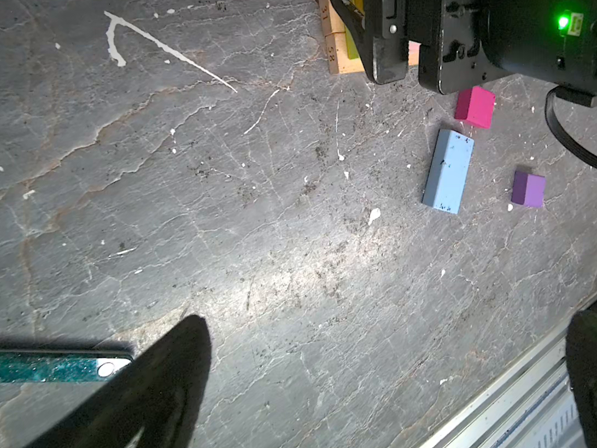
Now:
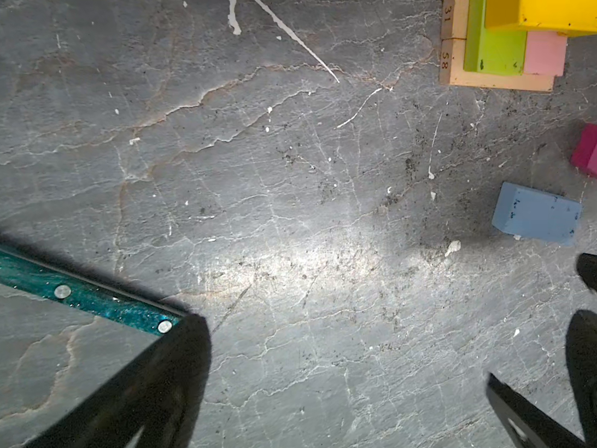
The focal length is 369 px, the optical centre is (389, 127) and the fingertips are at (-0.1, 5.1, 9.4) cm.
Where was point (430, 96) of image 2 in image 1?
[325, 88]
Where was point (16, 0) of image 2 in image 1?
out of view
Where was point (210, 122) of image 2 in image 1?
[112, 156]
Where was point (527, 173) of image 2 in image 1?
[422, 136]
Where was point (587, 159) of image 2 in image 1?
[466, 113]
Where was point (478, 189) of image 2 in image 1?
[384, 159]
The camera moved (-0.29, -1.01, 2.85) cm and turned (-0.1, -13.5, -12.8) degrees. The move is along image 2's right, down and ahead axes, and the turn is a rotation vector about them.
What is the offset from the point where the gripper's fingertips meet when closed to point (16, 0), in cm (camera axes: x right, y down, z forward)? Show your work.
In image 1: out of view, so can't triangulate
Depth ≈ 15.4 cm
Right of the camera ≈ -15.7 cm
Down from the camera ≈ -4.9 cm
Offset = (right, down, depth) - fingertips = (-15.7, -4.9, 15.4) - (-0.1, 5.1, 9.4) = (-15.6, -10.0, 6.0) cm
Between the fingers? no
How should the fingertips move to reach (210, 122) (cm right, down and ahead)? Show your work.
In image 1: (112, 156)
Lens distortion: small
With the camera's turn undone = (112, 156) rotated by (0.1, 13.5, 12.8) degrees = (229, 106)
Parallax in x = 229 - 210 = 19 px
Pixels from centre = 229 - 389 = -160 px
Depth = (focal length · move right - pixels from centre · move ahead) / parallax = (369 · (-0.29) - (-160) · 2.85) / 19 = (-107.01 - (-456)) / 19 = 348.99 / 19 = 18.4 cm
Right of the camera = (x - centre x) · depth / focal length = (210 - 389) · 18.4 / 369 = -8.9 cm
Down from the camera = (y - centre y) · depth / focal length = (122 - 127) · 18.4 / 369 = -0.2 cm
Offset = (right, down, depth) - fingertips = (-8.9, -0.2, 18.4) - (-0.1, 5.1, 9.4) = (-8.8, -5.3, 9.0) cm
Between the fingers? no
